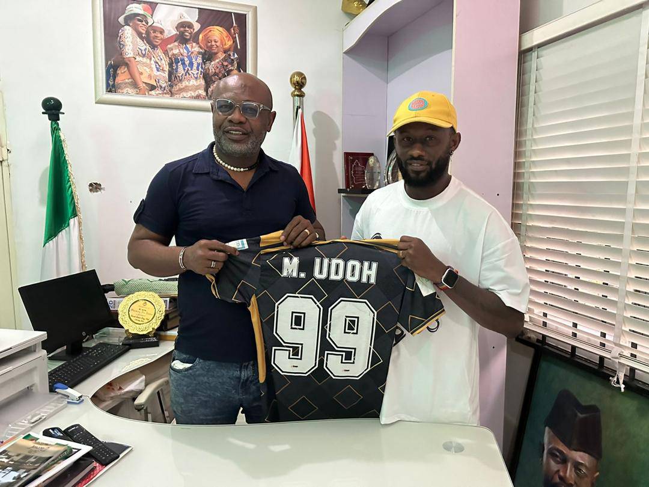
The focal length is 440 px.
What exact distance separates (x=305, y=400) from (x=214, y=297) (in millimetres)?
428

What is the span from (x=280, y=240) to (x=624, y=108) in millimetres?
1328

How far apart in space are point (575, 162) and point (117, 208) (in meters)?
2.45

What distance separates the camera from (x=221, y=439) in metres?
1.29

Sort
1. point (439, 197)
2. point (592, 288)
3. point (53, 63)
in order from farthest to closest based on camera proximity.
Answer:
point (53, 63) → point (592, 288) → point (439, 197)

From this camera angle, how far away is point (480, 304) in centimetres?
126

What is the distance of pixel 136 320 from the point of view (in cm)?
222

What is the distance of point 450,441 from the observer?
1.29 metres

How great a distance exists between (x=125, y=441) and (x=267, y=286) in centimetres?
61

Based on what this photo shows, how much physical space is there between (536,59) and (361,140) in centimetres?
131

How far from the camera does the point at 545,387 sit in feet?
6.43

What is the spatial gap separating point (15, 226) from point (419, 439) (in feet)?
8.22

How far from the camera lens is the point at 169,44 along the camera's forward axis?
8.68 ft

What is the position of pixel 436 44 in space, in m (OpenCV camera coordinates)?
(0.62, -1.09, 2.44)

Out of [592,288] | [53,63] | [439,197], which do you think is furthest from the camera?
[53,63]

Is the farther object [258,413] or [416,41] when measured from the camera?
[416,41]

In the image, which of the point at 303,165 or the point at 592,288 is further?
the point at 303,165

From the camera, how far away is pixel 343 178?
10.1 ft

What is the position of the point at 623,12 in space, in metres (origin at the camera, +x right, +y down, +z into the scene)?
(1.05, -0.81, 1.55)

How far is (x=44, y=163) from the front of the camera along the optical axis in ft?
8.40

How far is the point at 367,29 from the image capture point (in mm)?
2637

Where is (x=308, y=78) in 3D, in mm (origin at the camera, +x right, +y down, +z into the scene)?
(-105, -1085, 2922)
